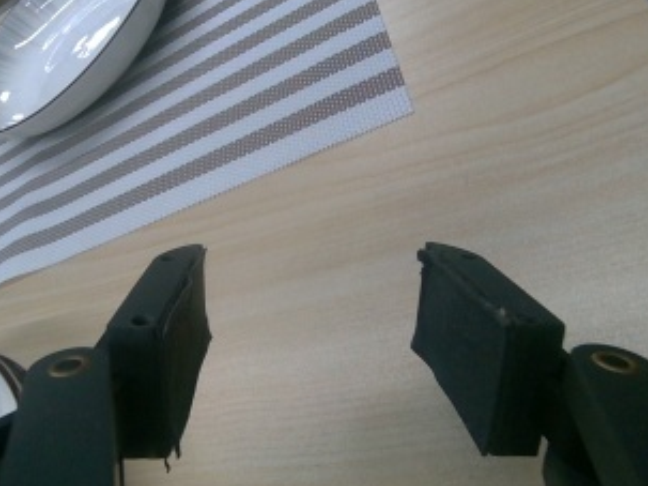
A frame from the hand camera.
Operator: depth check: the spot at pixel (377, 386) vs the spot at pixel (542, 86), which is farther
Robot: The spot at pixel (542, 86)
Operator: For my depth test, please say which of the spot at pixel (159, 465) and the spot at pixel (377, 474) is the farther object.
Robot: The spot at pixel (159, 465)
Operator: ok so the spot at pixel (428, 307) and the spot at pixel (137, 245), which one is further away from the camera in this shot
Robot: The spot at pixel (137, 245)
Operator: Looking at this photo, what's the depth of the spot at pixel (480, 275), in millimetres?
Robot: 85 mm
